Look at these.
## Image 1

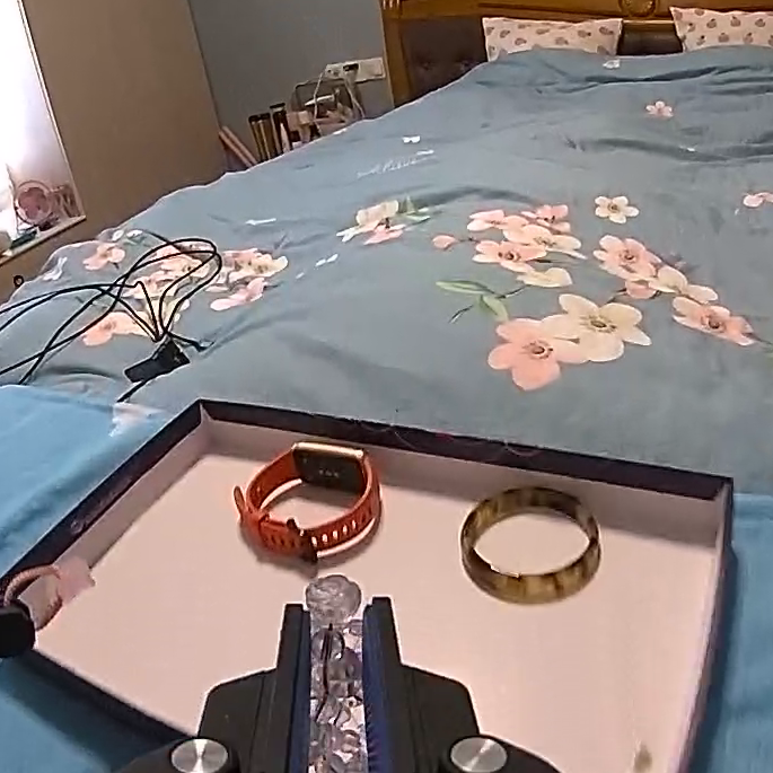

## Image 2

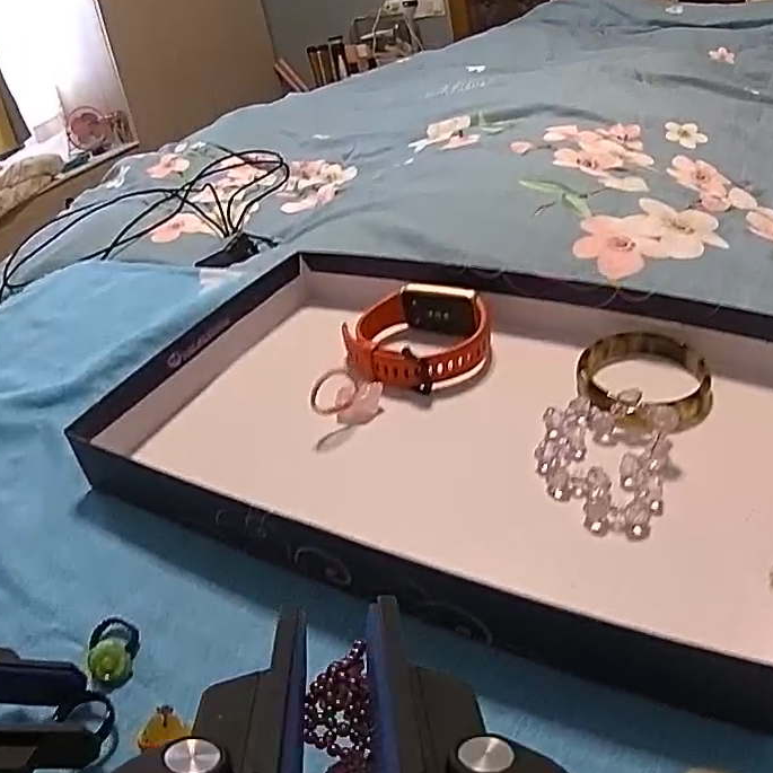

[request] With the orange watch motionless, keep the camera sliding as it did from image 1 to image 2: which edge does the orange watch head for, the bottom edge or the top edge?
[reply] the top edge
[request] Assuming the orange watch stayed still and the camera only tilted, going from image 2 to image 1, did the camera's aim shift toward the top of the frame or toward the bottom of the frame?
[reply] toward the top of the frame
